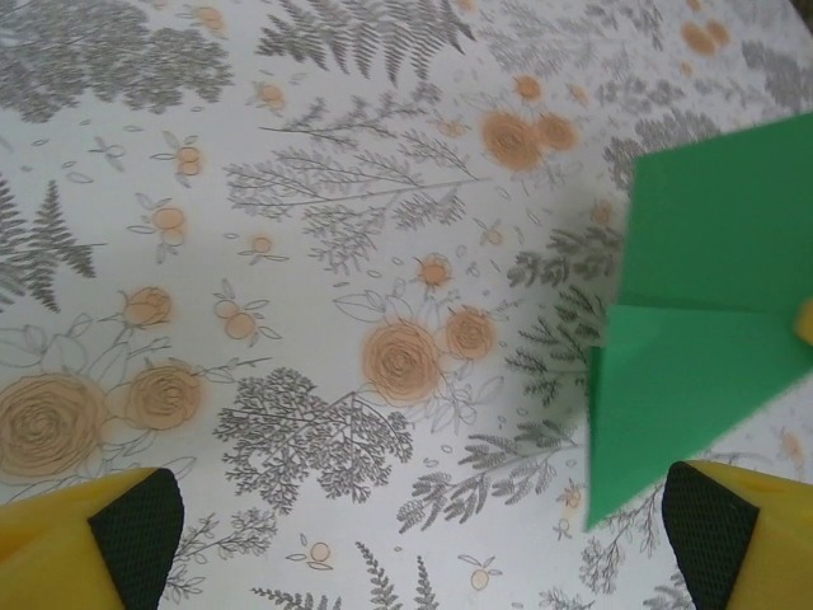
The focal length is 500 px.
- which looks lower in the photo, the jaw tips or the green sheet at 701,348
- The jaw tips are lower in the photo.
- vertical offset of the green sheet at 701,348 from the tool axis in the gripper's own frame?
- Move 1.1 in down.
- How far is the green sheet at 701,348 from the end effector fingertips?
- 5.9 in away.
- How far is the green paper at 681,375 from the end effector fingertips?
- 5.7 in away.
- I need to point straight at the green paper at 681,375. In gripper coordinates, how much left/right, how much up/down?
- Go 4.1 in right and 1.5 in down.
